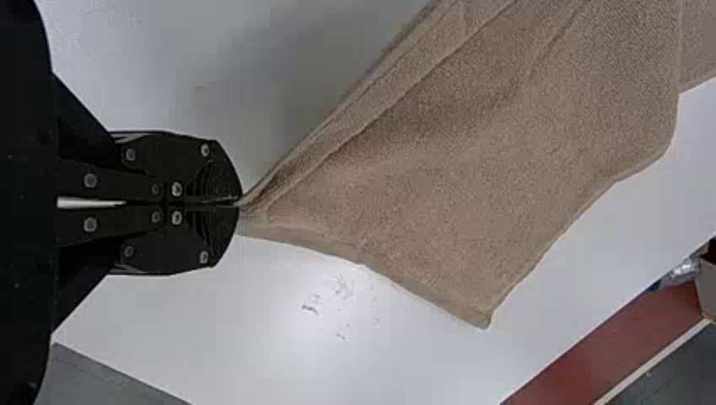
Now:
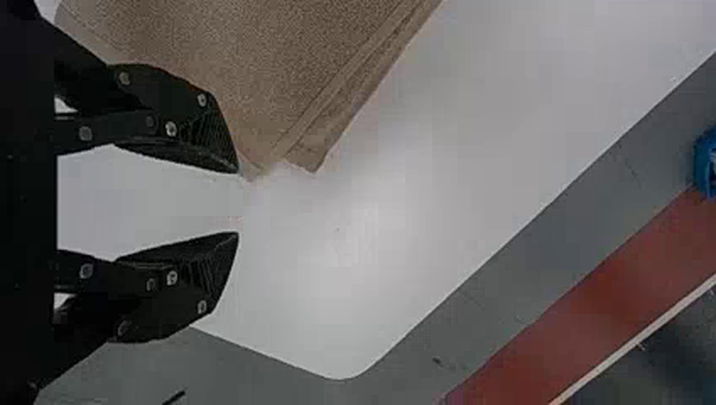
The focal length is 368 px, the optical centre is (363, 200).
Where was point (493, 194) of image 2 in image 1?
[531, 344]
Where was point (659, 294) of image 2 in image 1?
[605, 373]
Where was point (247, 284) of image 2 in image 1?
out of view
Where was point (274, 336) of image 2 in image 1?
out of view
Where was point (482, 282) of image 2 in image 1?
hidden
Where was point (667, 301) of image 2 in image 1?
[612, 380]
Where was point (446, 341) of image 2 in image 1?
out of view
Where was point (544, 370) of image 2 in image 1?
out of view
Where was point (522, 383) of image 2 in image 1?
out of view
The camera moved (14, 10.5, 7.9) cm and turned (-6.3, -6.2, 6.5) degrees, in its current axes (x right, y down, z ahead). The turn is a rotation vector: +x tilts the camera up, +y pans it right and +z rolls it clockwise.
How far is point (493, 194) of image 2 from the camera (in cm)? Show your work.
Match in image 1: (531, 344)
Lens distortion: small
Corrected for the turn = (531, 344) rotated by (6.3, 6.2, -6.5) degrees = (589, 284)
Disparity in x = 589 - 493 = 96 px
Pixels from centre = 589 - 363 = 226 px
Depth = (focal length * move right - pixels from centre * move ahead) / disparity = (368 * 14 - 226 * 7.9) / 96 = (5152 - 1785.4) / 96 = 3366.6 / 96 = 35.1 cm
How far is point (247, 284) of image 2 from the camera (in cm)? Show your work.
Match in image 1: out of view, so can't triangulate
Depth by eye: about 32.7 cm
